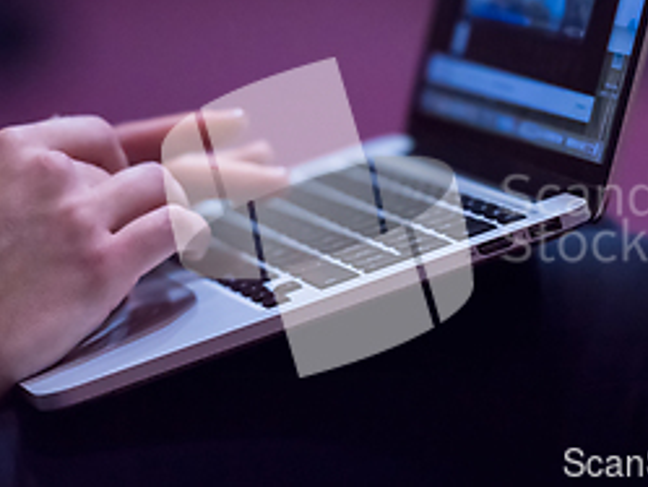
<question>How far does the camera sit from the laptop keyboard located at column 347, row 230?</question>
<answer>386 millimetres.</answer>
